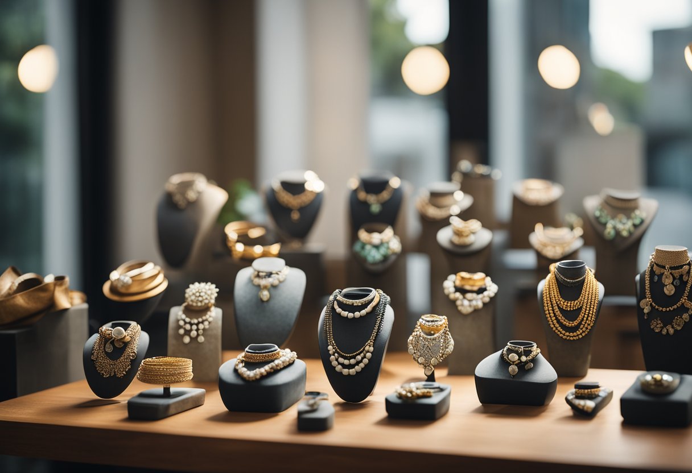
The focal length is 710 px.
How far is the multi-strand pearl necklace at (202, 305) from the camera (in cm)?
242.6
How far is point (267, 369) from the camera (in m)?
2.059
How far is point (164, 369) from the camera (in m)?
2.027
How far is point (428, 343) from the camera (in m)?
2.162
